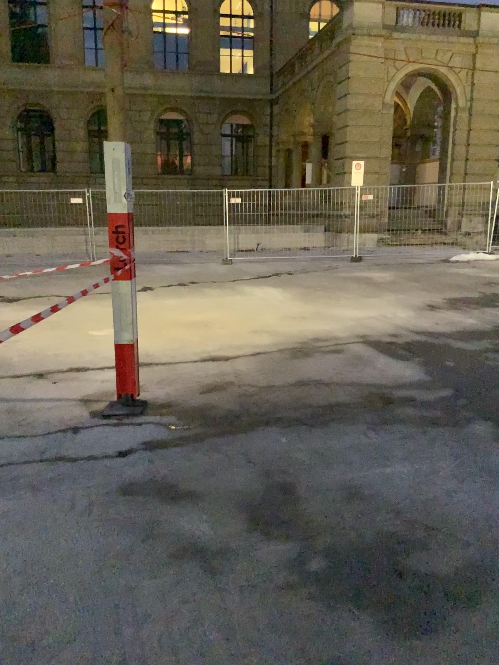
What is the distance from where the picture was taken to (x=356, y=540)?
101 inches

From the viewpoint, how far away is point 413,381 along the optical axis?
4766 millimetres

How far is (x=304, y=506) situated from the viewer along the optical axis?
2871 mm

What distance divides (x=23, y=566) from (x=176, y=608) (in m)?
0.77

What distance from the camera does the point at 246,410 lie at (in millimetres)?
4266

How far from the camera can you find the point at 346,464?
3312 mm

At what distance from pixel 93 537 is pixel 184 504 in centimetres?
50

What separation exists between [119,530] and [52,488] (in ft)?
2.09

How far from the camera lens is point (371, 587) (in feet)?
7.40

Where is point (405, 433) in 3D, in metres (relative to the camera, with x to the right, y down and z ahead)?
(1.06, 0.73, 3.72)

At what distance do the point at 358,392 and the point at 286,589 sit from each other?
98.1 inches

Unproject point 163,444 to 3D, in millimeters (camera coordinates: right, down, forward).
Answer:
(-566, 796, 3689)

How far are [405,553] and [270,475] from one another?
0.96 metres

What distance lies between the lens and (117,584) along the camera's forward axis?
7.59 ft

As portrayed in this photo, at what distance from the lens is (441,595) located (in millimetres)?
2201

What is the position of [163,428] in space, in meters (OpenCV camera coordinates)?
(-0.60, 0.74, 3.94)

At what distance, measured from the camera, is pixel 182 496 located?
3012mm
